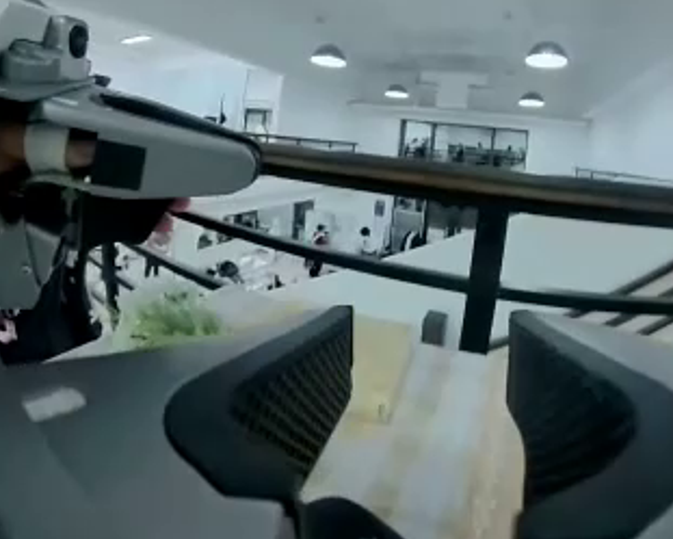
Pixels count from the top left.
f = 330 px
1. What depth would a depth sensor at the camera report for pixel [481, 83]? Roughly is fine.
Maybe 465 cm.
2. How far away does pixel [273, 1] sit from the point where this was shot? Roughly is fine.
Somewhere near 354 cm.
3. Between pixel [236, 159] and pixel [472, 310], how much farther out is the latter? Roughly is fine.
by 46 cm
